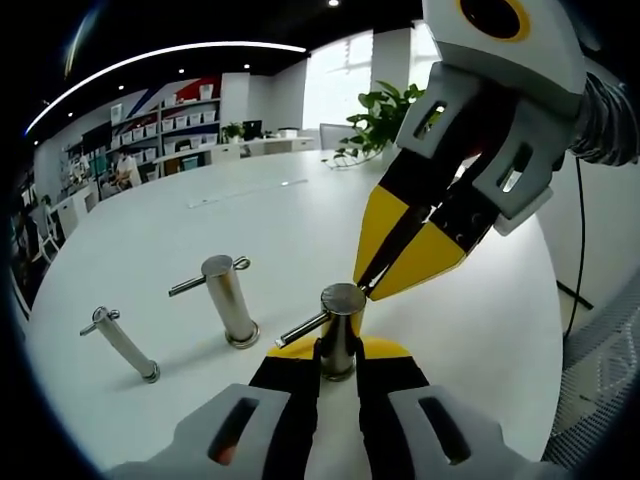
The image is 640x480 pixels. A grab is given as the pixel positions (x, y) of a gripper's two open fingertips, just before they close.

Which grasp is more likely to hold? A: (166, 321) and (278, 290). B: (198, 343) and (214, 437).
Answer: A

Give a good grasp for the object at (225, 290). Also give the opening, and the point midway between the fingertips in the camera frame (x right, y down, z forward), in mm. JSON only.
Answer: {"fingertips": [[195, 293], [265, 320]], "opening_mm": 58, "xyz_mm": [-66, 38, 114]}

